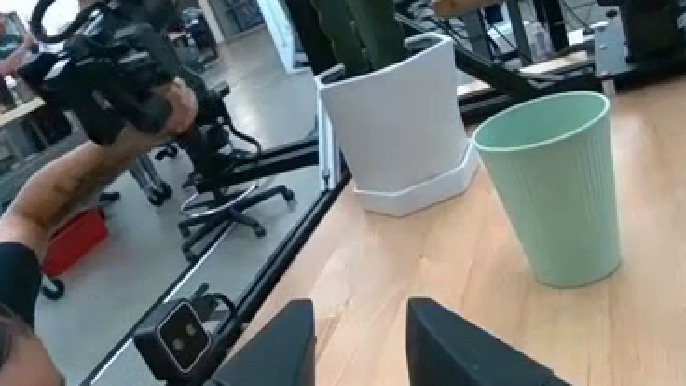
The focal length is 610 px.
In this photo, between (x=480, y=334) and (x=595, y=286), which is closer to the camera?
(x=480, y=334)

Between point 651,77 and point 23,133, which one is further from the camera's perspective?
point 23,133

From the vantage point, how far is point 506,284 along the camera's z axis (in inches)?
16.59

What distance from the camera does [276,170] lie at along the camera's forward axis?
2.940 ft

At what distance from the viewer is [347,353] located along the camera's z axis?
0.41m

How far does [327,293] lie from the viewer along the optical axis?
504 mm

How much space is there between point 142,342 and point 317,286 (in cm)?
15.4

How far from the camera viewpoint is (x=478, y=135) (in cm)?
39.5

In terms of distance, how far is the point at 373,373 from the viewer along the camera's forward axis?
15.10 inches

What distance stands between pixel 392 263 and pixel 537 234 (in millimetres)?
153

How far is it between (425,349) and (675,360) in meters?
0.27

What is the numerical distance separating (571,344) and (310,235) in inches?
12.93

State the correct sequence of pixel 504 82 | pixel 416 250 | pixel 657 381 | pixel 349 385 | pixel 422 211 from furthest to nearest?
pixel 504 82, pixel 422 211, pixel 416 250, pixel 349 385, pixel 657 381

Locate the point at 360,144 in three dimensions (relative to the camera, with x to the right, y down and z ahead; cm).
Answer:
(1.6, -4.5, 57.7)

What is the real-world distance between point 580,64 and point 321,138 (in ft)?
1.04

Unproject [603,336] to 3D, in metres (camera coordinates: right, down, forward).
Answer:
(0.144, 0.080, 0.340)

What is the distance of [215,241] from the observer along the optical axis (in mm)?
3230

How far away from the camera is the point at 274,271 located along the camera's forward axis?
58.2 cm

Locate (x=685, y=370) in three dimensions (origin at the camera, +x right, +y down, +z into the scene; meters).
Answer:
(0.167, 0.087, 0.300)

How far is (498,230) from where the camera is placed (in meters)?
0.49

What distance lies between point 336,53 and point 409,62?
0.299ft

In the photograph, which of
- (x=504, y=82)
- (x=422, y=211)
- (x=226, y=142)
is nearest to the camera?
(x=422, y=211)
